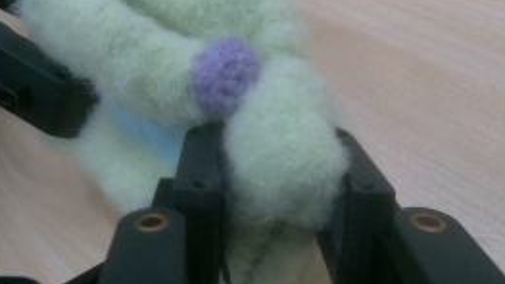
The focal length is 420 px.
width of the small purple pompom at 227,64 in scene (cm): 1.3
